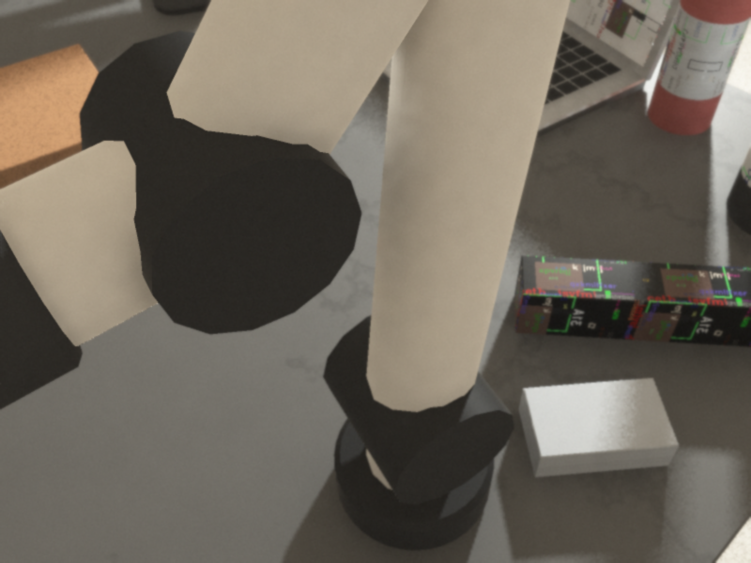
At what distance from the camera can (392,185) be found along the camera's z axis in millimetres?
312

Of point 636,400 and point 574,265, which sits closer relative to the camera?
point 636,400

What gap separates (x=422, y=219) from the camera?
1.015 feet

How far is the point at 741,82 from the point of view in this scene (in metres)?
2.045

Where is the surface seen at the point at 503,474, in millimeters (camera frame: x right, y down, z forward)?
(84, 126, 514)

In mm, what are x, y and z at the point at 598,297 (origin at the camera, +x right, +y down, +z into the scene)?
(156, 12, 552)

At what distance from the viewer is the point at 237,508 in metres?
0.502

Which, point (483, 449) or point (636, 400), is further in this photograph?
point (636, 400)

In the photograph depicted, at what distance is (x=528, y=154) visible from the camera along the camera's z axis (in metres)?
0.301

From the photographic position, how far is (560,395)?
52.1cm

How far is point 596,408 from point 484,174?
0.905 ft

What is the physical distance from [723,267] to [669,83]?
22.3 cm

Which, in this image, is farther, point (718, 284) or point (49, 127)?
point (49, 127)

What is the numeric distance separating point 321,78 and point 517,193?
10.9 cm

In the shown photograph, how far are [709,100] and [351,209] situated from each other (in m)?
0.556

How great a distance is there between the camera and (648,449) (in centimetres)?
49.6

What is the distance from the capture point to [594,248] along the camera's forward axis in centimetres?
64.6

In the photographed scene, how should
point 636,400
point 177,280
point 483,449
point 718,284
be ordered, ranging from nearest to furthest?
point 177,280
point 483,449
point 636,400
point 718,284

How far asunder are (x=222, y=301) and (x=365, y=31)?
102 mm

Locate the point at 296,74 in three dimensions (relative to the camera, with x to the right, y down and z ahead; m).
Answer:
(-0.024, -0.062, 0.234)

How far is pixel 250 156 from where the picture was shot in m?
0.239

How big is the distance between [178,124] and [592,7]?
66.8 centimetres

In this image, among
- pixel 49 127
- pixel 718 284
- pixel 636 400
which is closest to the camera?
pixel 636 400
